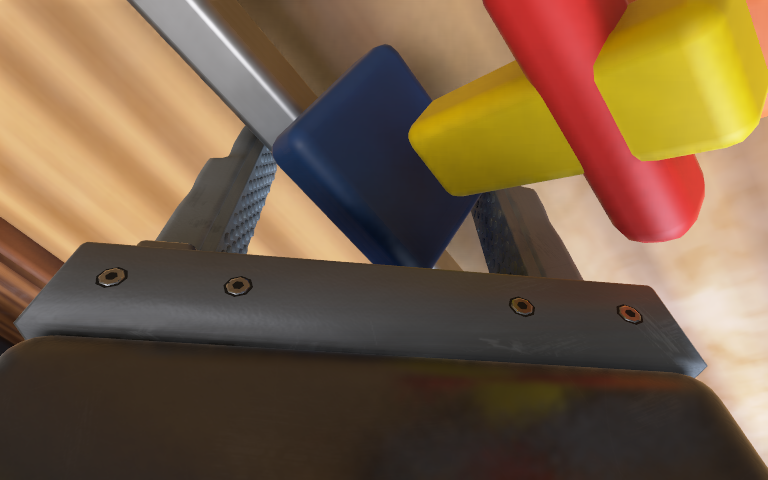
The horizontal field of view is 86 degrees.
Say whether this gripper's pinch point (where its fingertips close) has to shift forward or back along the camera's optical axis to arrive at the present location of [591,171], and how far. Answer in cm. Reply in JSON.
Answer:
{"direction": "back", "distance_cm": 8.9}

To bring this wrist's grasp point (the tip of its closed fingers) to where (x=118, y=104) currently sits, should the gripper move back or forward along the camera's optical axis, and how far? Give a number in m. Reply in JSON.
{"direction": "forward", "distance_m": 0.024}

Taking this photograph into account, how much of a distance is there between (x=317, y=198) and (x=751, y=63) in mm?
87

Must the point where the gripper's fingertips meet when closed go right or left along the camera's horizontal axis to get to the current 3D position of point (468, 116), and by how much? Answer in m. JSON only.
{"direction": "right", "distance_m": 0.020}

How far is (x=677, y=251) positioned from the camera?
17.5 centimetres

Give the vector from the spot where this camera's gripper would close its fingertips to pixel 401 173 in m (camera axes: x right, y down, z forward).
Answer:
(0.008, 0.014, -0.049)

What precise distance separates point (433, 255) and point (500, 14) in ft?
0.222

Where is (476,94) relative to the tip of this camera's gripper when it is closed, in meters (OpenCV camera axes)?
(0.021, 0.005, -0.082)

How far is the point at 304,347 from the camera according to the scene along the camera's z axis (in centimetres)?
6.5

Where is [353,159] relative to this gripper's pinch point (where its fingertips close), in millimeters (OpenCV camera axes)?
(-4, 12, -58)

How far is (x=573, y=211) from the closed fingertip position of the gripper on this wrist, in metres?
0.087

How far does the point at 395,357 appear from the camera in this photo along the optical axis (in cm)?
6.4

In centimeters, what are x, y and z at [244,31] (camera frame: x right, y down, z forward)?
(-4.0, -6.0, 11.8)

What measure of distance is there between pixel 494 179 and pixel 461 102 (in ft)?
0.057

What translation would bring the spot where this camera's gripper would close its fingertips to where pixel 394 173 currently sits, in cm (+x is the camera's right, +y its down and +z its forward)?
(0.6, 1.4, -5.1)

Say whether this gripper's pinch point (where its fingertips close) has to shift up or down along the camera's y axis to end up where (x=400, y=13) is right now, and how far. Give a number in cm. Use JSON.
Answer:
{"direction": "up", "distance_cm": 4.5}

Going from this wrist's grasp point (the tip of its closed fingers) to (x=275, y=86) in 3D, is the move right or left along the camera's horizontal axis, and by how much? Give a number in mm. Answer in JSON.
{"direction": "left", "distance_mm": 28}

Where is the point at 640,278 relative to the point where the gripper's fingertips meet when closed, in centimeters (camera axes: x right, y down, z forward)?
(12.0, 5.0, 2.7)

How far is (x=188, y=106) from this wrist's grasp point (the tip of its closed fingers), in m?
0.087

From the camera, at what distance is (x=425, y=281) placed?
3.04 inches
